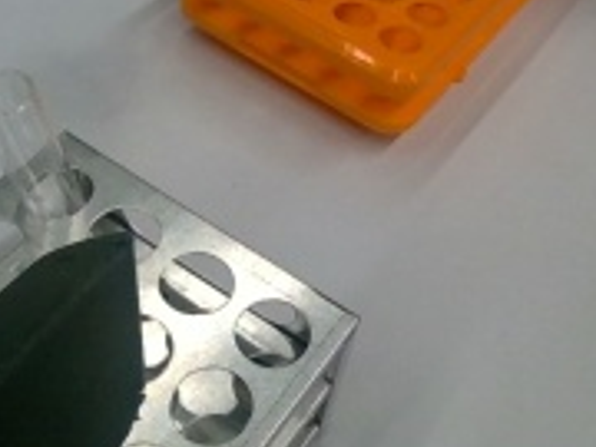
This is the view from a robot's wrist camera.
please estimate depth for pixel (408, 379)
I'd estimate 25.3 cm.
Find the depth of pixel (144, 167).
The depth is 29.7 cm.
Could you estimate how far pixel (170, 422) is from the camera?
Close to 16.1 cm.
Where along the depth axis is pixel (557, 130), counting from the camera?
33.4 cm or so.
How much depth separates pixel (541, 412) from pixel (296, 180)?
Looks like 5.1 cm.
Let me know the depth of pixel (594, 299).
Depth: 28.0 cm.
